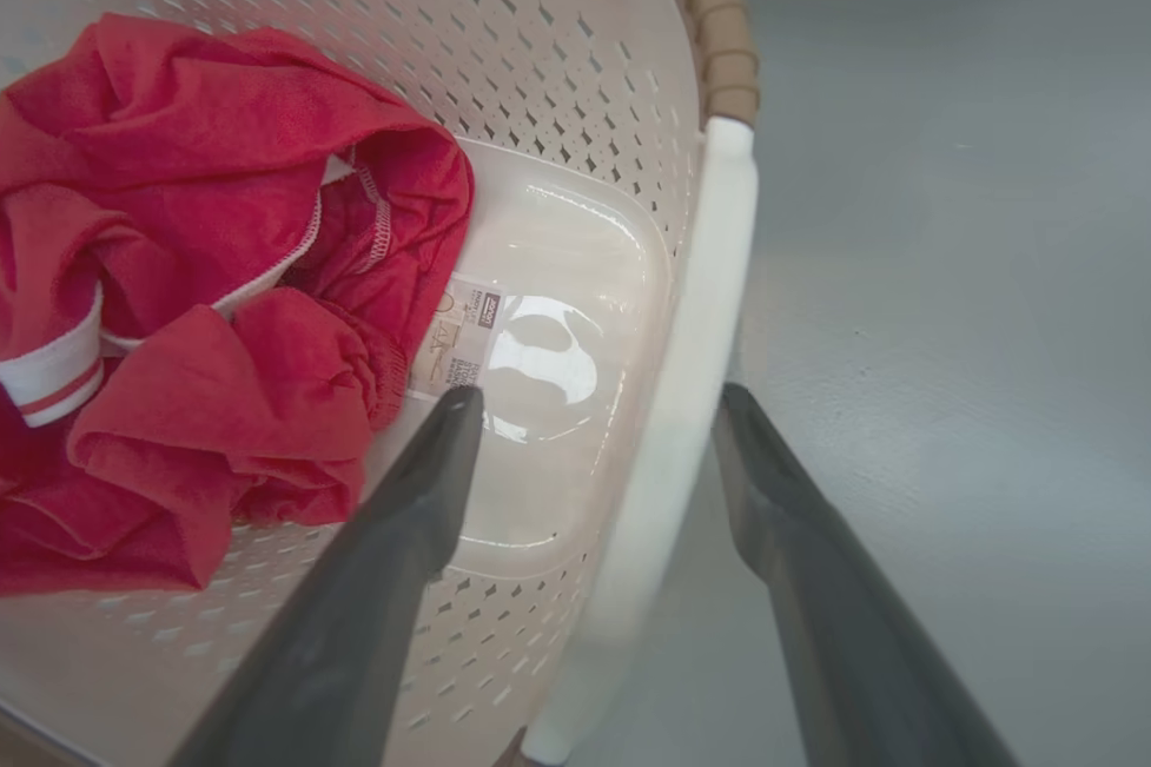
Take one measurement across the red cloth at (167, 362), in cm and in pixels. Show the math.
Physical size ~ 19.4 cm
Edge pixels: (167, 24), (167, 586)
Size in pixels = 586 - 24 = 562 px
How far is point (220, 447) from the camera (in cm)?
17.4
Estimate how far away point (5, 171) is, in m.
0.160
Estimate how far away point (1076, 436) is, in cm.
20.8
